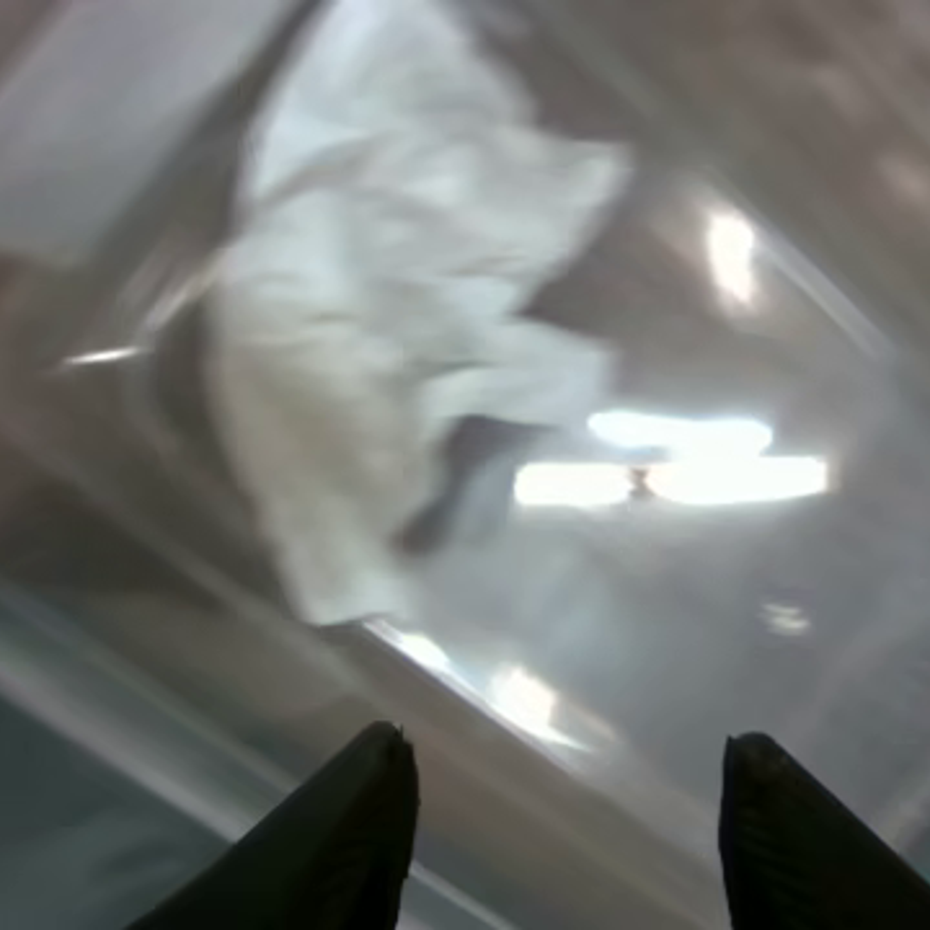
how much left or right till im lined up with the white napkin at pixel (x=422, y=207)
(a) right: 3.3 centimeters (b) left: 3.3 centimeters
b
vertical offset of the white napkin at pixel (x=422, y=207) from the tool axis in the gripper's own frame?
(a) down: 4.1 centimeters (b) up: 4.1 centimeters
b
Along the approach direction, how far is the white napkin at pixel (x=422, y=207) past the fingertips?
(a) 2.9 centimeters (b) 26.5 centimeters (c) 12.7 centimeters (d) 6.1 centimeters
c
